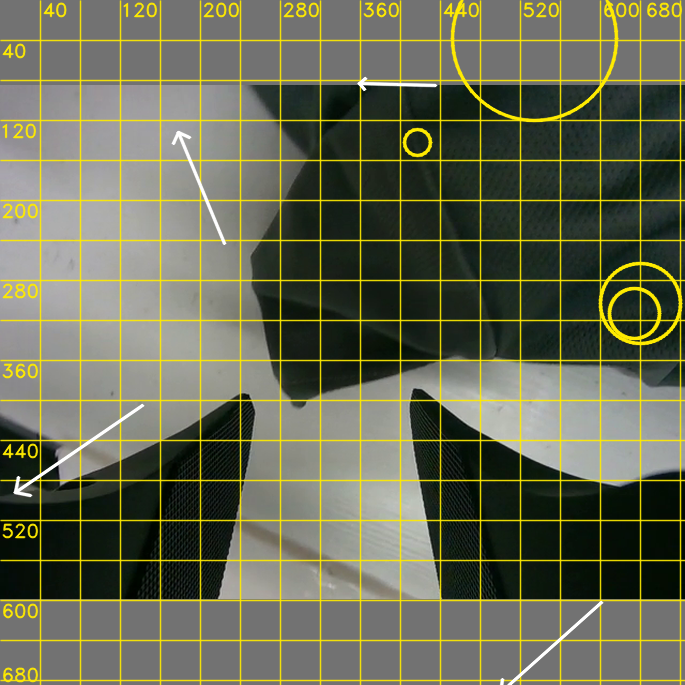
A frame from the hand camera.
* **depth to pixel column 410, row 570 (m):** 0.213
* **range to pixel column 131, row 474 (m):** 0.079
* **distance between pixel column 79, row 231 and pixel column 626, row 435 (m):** 0.238
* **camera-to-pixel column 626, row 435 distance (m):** 0.155
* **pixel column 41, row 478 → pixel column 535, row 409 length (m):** 0.275
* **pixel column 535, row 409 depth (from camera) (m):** 0.160
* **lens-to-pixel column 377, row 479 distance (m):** 0.194
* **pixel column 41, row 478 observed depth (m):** 0.249
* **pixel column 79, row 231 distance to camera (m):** 0.183
